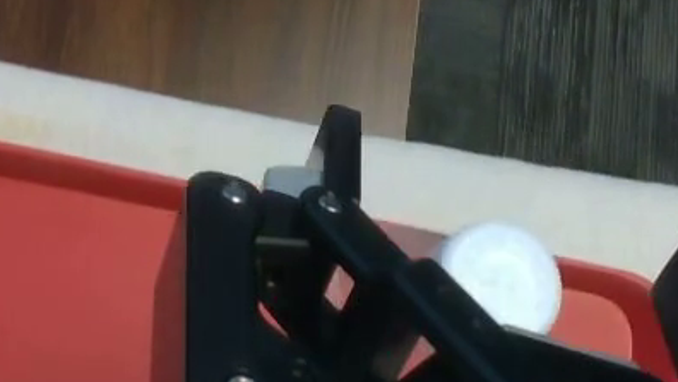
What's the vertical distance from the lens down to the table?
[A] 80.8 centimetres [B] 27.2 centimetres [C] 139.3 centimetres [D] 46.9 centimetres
[D]
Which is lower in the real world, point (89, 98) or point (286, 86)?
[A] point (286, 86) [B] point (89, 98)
[A]
